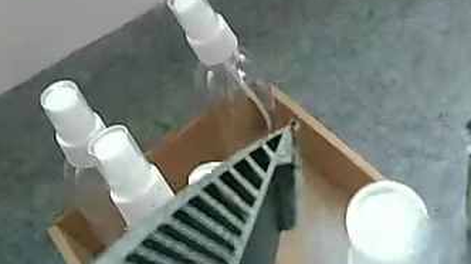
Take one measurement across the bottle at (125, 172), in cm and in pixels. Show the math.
Actual size ≈ 1.8 cm
Endpoints: (108, 184), (146, 160)
Size in pixels = √((146 - 108)² + (184 - 160)²) = 45 px
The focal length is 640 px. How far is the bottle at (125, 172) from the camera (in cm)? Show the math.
Distance = focal length × actual size / size in pixels = 640 × 1.8 / 45 = 25.6 cm
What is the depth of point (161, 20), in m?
0.532
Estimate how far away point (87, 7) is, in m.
0.509
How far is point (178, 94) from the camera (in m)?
0.472
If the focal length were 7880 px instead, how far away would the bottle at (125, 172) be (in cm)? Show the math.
Distance = focal length × actual size / size in pixels = 7880 × 1.8 / 45 = 315.2 cm
